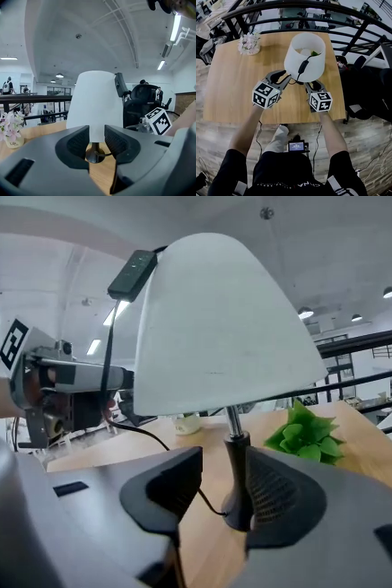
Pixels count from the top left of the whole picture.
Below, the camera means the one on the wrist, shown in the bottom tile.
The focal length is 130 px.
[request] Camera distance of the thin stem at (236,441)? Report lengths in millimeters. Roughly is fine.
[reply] approximately 169 mm
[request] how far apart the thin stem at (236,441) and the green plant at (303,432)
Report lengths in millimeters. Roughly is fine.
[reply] approximately 160 mm
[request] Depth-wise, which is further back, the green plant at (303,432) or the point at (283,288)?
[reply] the point at (283,288)
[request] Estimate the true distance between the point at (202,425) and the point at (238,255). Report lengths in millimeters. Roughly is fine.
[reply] approximately 707 mm
